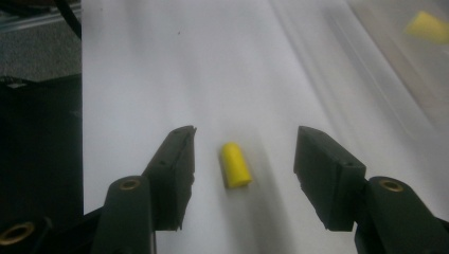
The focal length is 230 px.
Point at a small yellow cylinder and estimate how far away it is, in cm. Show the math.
Pixel: (236, 163)
Edge pixels: (228, 142), (239, 186)
Span in the image = √((239 - 228)² + (186 - 142)²) = 45 px
Physical span ≈ 2.5 cm
Depth = focal length · physical span / span in the image = 230 · 2.5 / 45 = 12.8 cm
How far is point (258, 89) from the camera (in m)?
0.153
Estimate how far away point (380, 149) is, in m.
0.137
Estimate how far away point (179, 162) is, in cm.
7.4
